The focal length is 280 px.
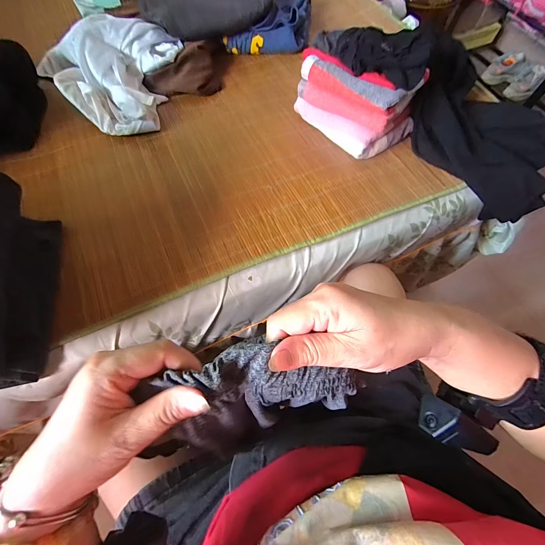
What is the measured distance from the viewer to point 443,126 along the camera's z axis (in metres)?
0.53

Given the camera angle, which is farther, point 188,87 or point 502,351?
point 188,87

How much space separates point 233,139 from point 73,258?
1.242 ft

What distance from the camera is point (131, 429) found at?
0.542 ft

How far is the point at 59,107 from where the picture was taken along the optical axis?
647 millimetres

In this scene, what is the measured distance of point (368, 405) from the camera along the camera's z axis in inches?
15.33

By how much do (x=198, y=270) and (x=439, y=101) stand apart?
552 millimetres

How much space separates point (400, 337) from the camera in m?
0.17

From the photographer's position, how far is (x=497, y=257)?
3.629 ft

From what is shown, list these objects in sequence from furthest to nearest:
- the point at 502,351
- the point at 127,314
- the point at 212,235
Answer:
the point at 212,235 → the point at 127,314 → the point at 502,351

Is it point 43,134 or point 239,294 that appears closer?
point 239,294

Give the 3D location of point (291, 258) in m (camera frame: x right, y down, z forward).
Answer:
(0.032, -0.024, 0.471)

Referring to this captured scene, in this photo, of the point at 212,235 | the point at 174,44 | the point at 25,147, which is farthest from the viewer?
the point at 174,44

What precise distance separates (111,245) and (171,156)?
0.23 m

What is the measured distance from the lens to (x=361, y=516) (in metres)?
0.21

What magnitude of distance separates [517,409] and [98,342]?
494 millimetres

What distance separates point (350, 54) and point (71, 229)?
57.1 centimetres

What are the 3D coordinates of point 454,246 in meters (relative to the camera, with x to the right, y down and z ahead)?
(0.434, -0.062, 0.660)

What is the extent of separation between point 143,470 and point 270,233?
386 millimetres

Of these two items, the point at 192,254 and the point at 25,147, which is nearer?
the point at 192,254

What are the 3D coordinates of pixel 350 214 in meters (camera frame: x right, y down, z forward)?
(0.139, -0.104, 0.491)

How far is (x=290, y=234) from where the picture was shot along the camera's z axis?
1.569 ft

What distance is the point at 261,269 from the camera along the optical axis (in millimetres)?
461
